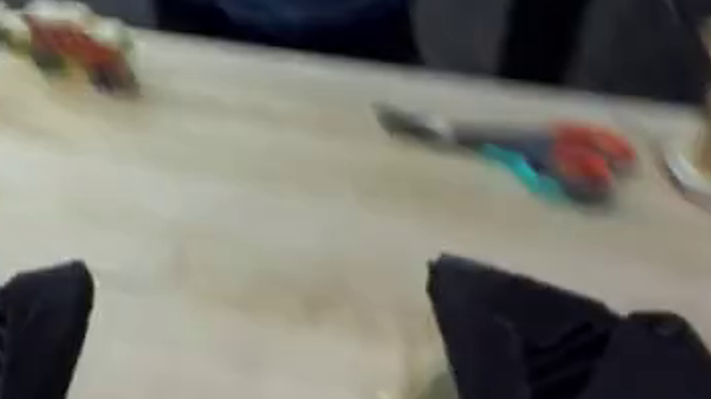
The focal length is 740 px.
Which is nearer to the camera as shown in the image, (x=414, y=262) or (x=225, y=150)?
(x=414, y=262)

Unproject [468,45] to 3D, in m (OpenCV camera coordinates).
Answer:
(0.321, -0.447, 2.232)

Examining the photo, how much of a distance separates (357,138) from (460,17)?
1.757 m

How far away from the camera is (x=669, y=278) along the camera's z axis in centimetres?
58.1

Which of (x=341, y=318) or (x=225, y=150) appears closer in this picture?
(x=341, y=318)

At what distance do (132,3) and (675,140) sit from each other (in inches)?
84.50

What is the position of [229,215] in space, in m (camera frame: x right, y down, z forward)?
(-0.103, 0.013, 0.597)

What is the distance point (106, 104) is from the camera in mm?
690

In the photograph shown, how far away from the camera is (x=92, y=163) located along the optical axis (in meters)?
0.632

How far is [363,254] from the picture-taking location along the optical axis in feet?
1.896

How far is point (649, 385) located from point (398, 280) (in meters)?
0.381

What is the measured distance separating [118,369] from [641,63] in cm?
198.0

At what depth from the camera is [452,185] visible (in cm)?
63.7

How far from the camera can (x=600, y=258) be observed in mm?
590

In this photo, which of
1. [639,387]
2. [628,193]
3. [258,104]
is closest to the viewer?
[639,387]

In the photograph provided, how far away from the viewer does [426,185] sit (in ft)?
2.085

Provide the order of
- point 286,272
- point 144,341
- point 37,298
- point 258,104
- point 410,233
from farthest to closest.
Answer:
point 258,104 → point 410,233 → point 286,272 → point 144,341 → point 37,298

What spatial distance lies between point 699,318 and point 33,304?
508 millimetres

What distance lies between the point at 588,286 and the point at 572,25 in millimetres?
1084

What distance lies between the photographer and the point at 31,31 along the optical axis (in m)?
0.685

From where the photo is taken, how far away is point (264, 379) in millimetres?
492

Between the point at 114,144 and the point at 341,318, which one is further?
the point at 114,144

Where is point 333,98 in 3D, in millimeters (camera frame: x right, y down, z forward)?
(-23, -97, 714)
